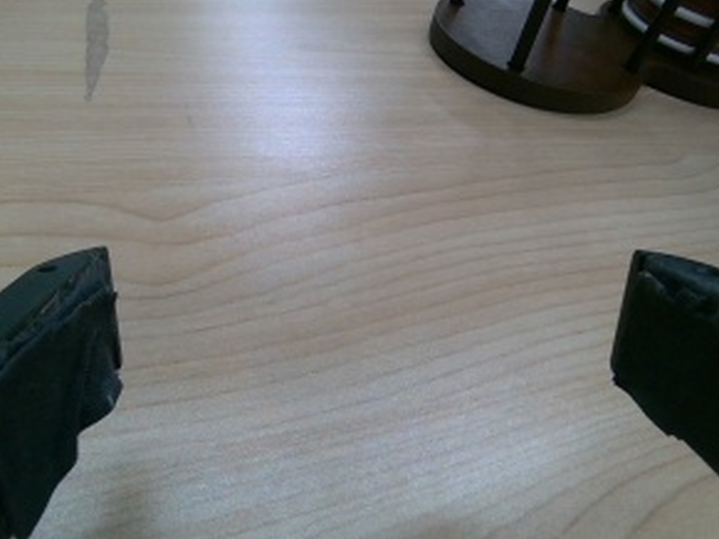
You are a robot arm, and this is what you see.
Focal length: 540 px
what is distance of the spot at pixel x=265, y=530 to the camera 107 millimeters.
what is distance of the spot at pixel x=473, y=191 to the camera 197 millimeters.
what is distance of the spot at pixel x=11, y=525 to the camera 60 millimeters.
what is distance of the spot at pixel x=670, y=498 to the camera 132 millimeters.
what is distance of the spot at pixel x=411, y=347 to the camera 145 millimeters.
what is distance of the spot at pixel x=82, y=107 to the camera 185 millimeters.
